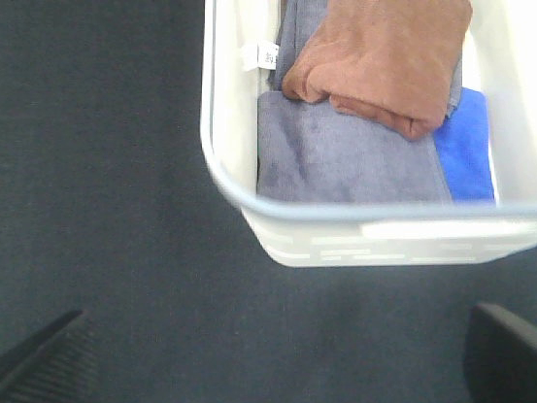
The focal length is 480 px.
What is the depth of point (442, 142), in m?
0.437
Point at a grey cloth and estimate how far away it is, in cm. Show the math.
Location: (322, 154)
Edge pixels: (258, 146), (435, 149)
Size in the image = √((435 − 258)² + (149 − 146)²) = 177 px
Actual size ≈ 15.2 cm
Distance = focal length × actual size ÷ size in the image = 480 × 15.2 ÷ 177 = 41.2 cm
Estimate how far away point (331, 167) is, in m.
0.412
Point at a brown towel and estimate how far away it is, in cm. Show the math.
Location: (383, 57)
Edge pixels: (312, 35), (453, 73)
Size in the image = √((453 − 312)² + (73 − 35)²) = 146 px
Actual size ≈ 13.1 cm
Distance = focal length × actual size ÷ size in the image = 480 × 13.1 ÷ 146 = 43.1 cm
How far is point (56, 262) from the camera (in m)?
0.451
